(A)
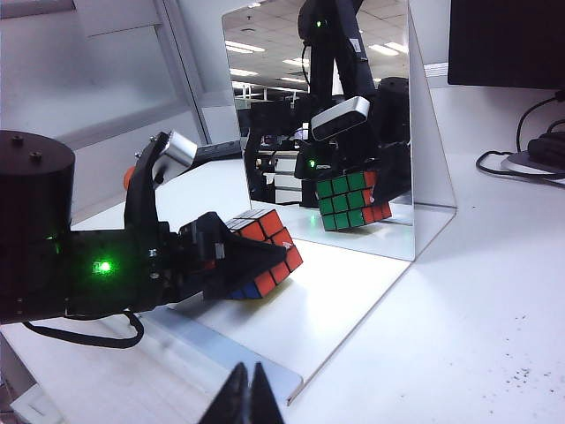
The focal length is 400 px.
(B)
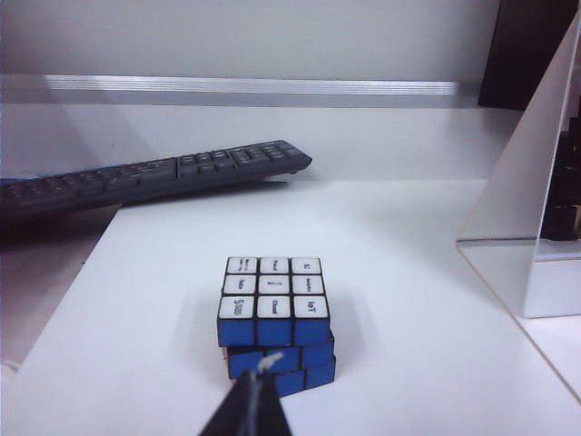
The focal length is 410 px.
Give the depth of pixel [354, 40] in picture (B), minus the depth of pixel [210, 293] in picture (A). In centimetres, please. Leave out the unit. 25.7
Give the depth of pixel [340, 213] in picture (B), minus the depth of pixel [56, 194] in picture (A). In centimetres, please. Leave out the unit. 22.4
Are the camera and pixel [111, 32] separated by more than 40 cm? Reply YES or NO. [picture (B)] YES
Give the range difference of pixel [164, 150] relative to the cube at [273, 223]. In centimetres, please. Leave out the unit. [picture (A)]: -4.8
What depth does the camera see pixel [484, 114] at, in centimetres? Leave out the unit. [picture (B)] 58.0
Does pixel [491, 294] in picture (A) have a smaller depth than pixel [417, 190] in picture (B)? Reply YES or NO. YES
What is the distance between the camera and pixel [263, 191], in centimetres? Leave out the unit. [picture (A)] 45.5
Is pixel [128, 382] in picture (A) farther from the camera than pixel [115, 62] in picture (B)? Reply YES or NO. NO
